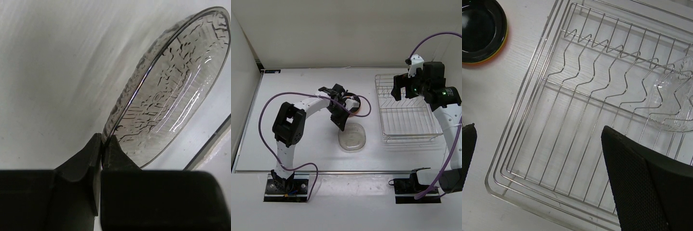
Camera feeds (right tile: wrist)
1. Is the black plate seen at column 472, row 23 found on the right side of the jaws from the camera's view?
Nope.
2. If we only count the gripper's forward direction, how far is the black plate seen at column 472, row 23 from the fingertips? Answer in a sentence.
For the fingertips to be even with the black plate seen at column 472, row 23, the arm must advance 33.3cm.
